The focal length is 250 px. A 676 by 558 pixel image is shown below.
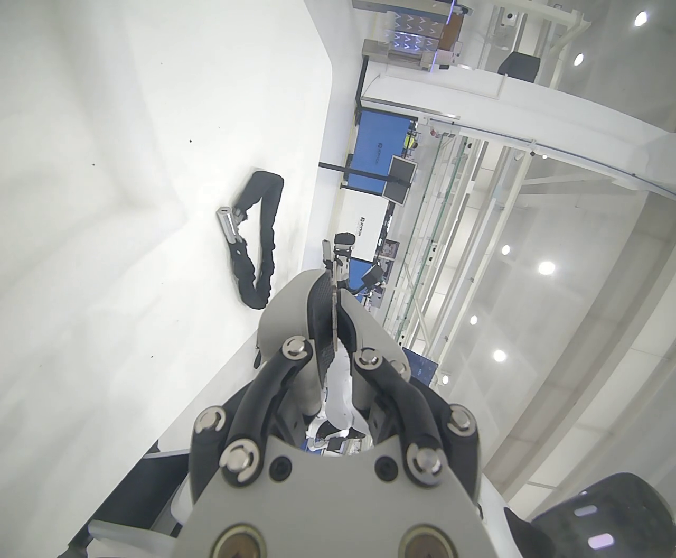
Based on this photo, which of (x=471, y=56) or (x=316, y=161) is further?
(x=471, y=56)

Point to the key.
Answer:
(331, 259)

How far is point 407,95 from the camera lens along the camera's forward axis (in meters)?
3.407

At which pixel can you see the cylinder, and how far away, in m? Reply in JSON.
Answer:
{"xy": [228, 223], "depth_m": 0.330}

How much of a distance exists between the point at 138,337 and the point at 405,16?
163.17 inches

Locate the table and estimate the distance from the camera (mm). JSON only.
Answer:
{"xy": [78, 159], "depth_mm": 153}

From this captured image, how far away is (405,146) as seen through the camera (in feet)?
12.473

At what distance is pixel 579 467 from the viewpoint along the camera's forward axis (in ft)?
10.662

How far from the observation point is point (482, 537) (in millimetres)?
45

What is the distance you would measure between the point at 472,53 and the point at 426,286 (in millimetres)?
3955

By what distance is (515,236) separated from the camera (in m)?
4.233

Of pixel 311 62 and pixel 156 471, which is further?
pixel 156 471

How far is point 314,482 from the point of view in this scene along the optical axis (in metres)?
0.056

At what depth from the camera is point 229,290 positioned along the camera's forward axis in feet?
1.315

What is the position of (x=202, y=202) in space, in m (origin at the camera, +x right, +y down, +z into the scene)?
(-0.151, -0.100, 0.286)

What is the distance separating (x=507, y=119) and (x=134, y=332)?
4365mm

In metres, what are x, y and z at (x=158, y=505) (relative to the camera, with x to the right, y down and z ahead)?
(-0.382, 0.471, 0.509)

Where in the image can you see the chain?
[264, 212]

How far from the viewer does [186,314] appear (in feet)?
1.011

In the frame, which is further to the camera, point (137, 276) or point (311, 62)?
point (311, 62)

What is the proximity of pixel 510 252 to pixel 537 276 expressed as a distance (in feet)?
2.202
